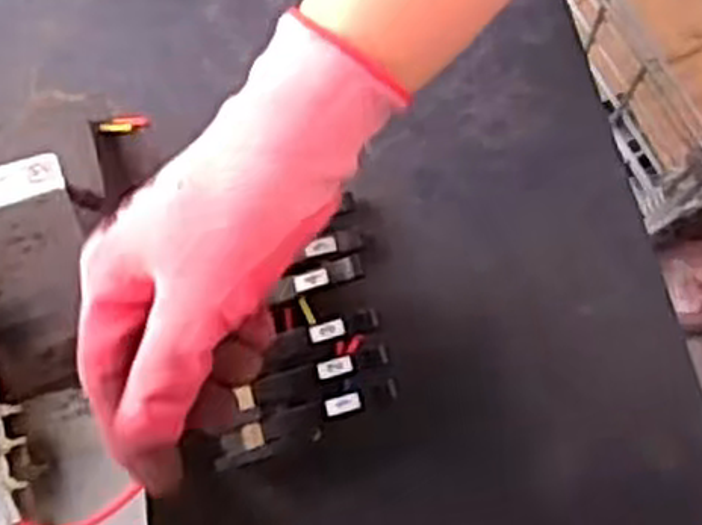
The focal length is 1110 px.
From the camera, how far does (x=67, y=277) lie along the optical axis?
1.581 feet

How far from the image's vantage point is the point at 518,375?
0.510 meters

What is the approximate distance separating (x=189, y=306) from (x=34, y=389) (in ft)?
0.578

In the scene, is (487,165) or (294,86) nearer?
(294,86)

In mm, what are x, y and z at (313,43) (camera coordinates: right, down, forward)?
(-12, -69, 345)

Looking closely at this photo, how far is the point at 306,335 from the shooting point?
48.5 centimetres

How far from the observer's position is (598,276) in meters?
0.503

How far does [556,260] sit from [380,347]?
92mm

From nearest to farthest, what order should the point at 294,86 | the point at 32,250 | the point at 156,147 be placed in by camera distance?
the point at 294,86
the point at 32,250
the point at 156,147

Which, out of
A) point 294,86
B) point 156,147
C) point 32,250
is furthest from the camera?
point 156,147

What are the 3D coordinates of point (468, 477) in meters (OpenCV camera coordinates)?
(0.054, 0.097, 0.511)

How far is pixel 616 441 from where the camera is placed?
504 mm

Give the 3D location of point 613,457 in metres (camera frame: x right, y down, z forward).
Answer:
(0.119, 0.088, 0.504)

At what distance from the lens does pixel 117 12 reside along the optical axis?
54.1 centimetres

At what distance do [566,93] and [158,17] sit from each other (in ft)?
0.661

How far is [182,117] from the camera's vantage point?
0.538m

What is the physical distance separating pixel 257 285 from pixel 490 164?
0.195 meters

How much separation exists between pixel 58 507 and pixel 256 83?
0.727ft

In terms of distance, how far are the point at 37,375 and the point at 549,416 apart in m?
0.228

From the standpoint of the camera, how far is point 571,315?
1.660 feet

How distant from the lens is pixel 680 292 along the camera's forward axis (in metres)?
1.211

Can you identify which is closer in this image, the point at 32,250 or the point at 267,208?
the point at 267,208

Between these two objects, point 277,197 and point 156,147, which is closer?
point 277,197
